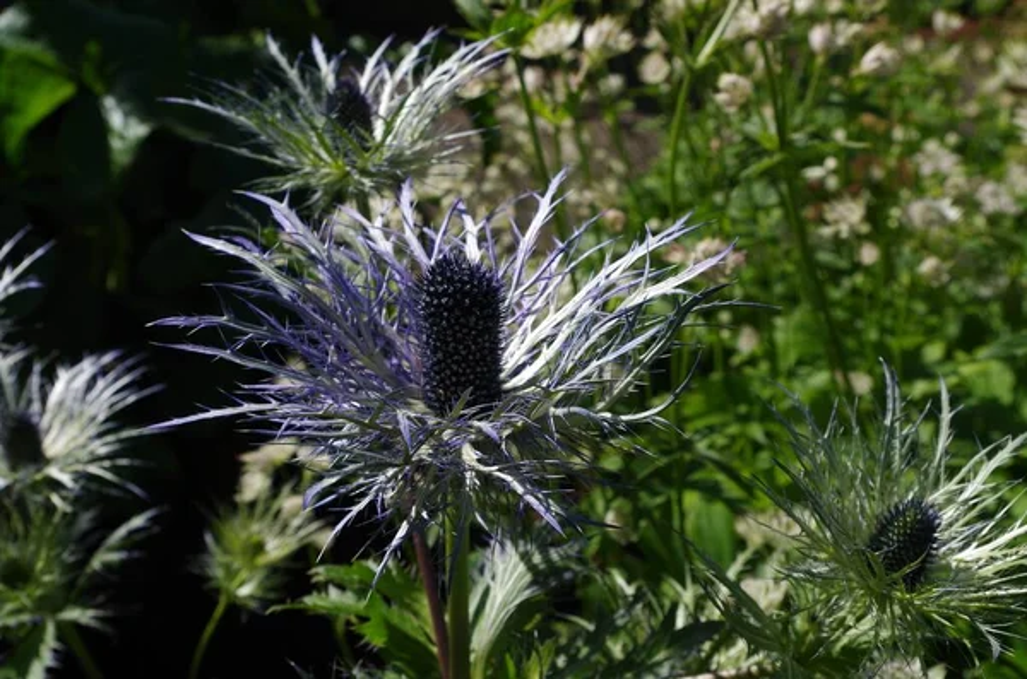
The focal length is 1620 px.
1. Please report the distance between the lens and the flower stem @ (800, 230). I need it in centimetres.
about 53.7 centimetres
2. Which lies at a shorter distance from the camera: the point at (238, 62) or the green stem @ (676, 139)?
the green stem @ (676, 139)
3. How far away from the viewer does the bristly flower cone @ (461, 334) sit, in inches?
about 15.5 inches
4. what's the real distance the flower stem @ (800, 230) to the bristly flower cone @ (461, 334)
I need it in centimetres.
about 18.4 centimetres
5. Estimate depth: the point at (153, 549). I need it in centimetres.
about 66.5 centimetres
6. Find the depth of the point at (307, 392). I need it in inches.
about 14.7 inches
